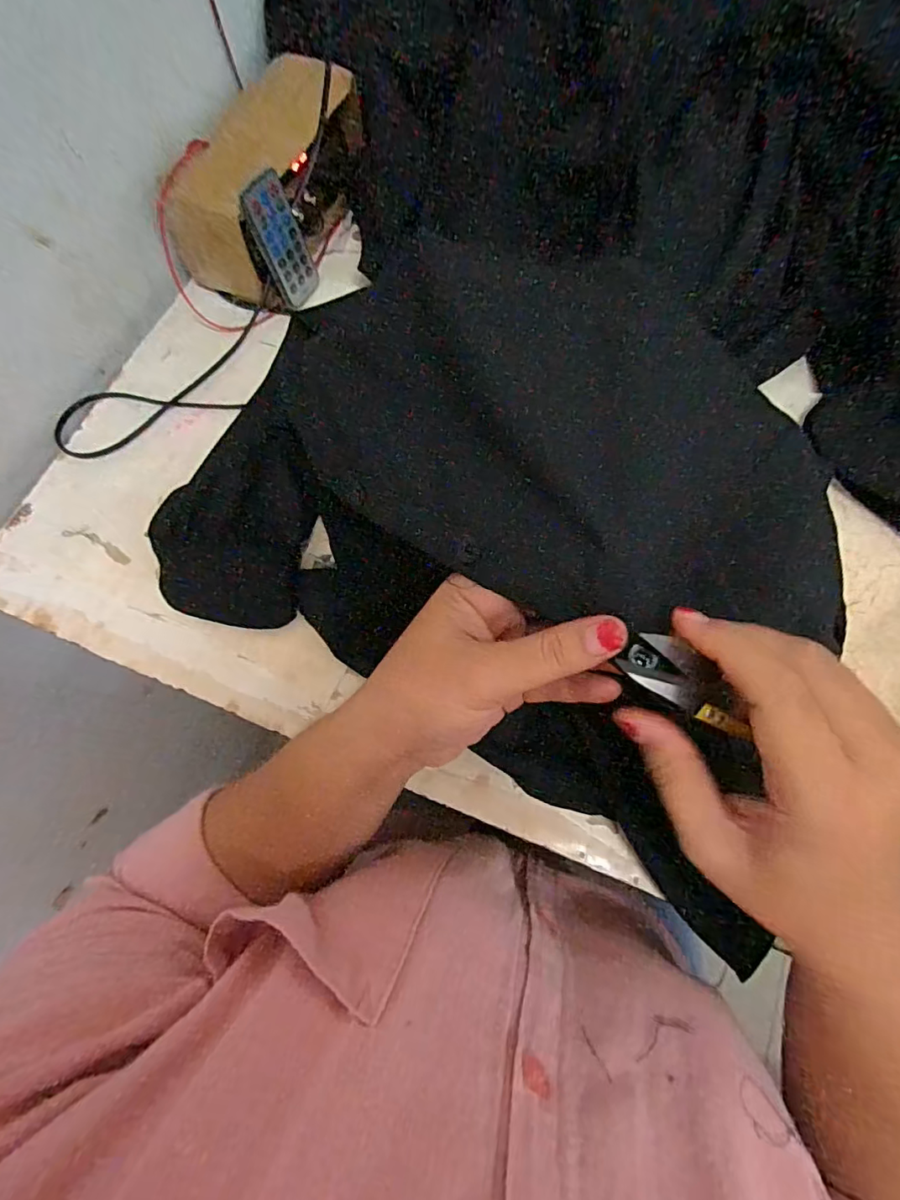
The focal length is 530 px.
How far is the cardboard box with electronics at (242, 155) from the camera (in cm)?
43.0
